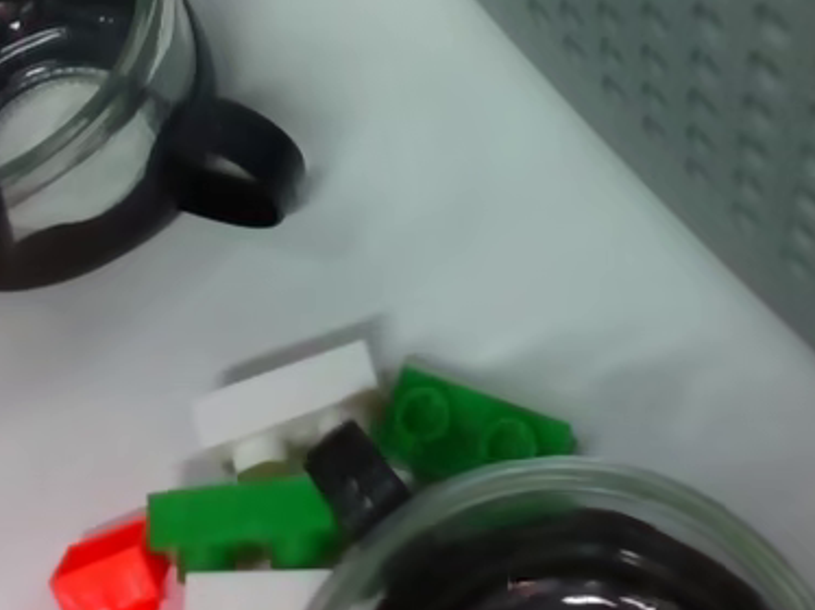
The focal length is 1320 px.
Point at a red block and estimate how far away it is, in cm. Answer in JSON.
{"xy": [110, 580], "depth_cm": 21.4}
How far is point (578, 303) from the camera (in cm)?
23.7
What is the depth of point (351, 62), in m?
0.27
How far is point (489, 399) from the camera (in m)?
0.22
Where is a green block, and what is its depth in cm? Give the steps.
Location: (225, 526)
Edges: (146, 529), (331, 520)
Apparent span = √((331 - 146)² + (529 - 520)²) = 185 px
True span ≈ 3.1 cm
Distance = focal length · true span / apparent span = 1320 · 3.1 / 185 = 22.1 cm
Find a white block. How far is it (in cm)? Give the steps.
Location: (264, 417)
Edges: (198, 442), (378, 382)
Apparent span = √((378 - 198)² + (442 - 382)²) = 190 px
True span ≈ 3.2 cm
Distance = focal length · true span / apparent span = 1320 · 3.2 / 190 = 22.2 cm
